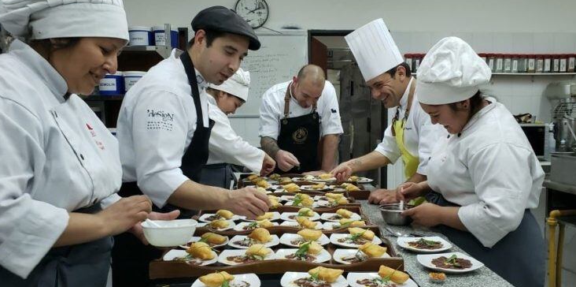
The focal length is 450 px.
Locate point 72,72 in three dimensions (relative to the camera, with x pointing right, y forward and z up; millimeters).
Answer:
(-580, 1215, 192)

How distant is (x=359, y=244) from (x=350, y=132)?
5.40m

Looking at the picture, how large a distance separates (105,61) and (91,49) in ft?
0.16

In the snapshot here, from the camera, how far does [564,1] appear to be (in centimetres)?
578

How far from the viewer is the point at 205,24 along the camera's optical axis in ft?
5.84

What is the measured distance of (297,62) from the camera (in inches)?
218

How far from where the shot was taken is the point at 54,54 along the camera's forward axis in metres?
1.20

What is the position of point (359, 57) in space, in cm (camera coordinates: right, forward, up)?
(44, 279, 53)

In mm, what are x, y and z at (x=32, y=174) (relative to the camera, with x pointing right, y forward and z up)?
(-598, 1055, -73)

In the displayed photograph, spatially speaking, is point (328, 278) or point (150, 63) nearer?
point (328, 278)

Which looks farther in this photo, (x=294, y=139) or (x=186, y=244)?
(x=294, y=139)

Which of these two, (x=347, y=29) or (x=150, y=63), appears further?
(x=347, y=29)

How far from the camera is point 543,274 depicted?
1.80m

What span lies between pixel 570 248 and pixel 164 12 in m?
4.76

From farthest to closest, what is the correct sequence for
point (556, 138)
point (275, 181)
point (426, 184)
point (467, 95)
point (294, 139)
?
point (556, 138), point (294, 139), point (275, 181), point (426, 184), point (467, 95)

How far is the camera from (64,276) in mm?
1175

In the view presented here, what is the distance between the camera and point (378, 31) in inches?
109

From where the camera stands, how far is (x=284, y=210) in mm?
2155

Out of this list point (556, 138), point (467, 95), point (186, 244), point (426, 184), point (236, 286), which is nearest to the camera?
point (236, 286)

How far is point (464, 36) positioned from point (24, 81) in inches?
217

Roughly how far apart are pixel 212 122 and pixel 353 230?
78cm

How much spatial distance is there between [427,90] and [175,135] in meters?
1.05

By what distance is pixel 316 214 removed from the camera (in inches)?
81.3
